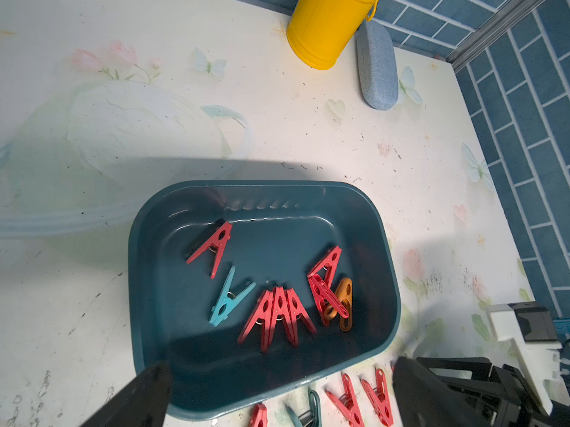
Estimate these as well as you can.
For the fingers to line up with the red clothespin at (216, 242), the hand should shift 66 mm left.
The Euclidean distance from the gripper fingertips to the orange clothespin at (344, 291) is 201 mm.
The photo places the red clothespin at (216, 242) at a depth of 243 mm.
Distance from the fingertips to the teal clothespin at (226, 304): 150 mm.
